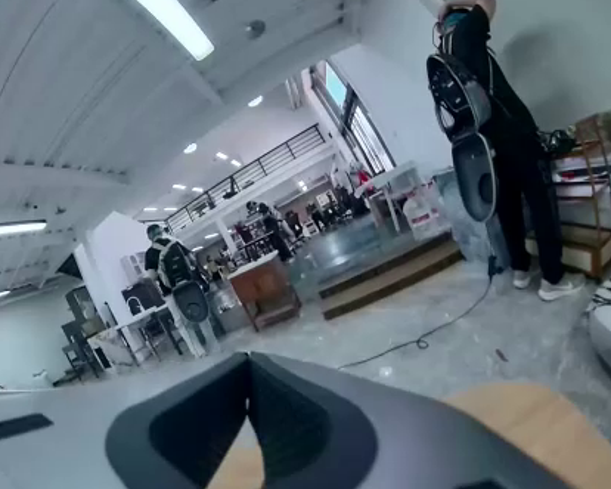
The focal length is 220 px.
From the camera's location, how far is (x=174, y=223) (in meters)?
4.66

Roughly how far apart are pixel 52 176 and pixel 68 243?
217.1 centimetres

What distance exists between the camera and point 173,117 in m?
2.13

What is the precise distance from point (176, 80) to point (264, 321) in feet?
9.21

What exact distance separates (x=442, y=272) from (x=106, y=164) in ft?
12.77

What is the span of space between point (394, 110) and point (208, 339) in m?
3.67

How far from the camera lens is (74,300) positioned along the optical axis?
10.099 feet

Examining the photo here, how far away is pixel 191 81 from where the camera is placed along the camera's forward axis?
1.65 meters

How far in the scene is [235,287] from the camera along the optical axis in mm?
2364

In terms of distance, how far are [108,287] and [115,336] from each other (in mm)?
867

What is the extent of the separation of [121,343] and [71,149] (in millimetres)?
3145

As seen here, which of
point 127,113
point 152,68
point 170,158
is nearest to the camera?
point 152,68

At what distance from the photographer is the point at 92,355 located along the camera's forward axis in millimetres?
2715

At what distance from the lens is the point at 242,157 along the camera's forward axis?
4.72 m

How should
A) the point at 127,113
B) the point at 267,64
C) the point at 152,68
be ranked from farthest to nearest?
the point at 267,64 > the point at 127,113 > the point at 152,68

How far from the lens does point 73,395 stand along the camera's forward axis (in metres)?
1.95

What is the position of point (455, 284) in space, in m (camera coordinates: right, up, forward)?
(1.176, -0.300, 1.643)

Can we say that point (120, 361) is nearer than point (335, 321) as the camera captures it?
No

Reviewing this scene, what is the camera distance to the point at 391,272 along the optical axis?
220.2 cm

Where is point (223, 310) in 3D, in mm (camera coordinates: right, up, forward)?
(-1090, -921, 2814)

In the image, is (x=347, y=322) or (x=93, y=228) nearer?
(x=347, y=322)

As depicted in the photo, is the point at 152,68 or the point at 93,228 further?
the point at 93,228

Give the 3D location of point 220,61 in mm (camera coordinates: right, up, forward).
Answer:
(-771, 1910, 1789)
